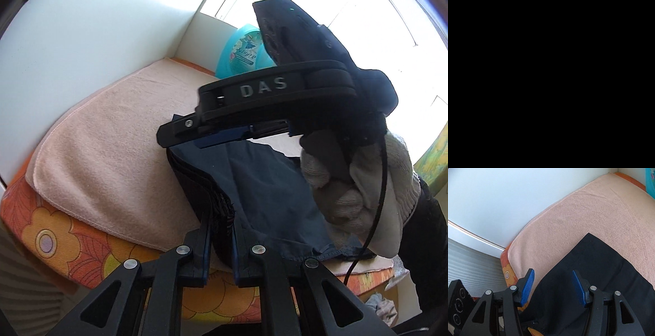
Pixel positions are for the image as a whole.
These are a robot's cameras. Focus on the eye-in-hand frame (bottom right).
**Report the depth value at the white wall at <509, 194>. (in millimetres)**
145 mm

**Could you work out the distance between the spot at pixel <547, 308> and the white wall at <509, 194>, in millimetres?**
244 mm

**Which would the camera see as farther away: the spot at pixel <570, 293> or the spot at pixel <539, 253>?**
The spot at pixel <539, 253>

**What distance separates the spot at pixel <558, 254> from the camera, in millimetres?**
173 mm

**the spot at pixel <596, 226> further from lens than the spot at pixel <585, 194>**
No

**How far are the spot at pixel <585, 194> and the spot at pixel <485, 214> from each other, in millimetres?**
266 mm

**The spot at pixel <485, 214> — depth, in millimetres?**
142 mm

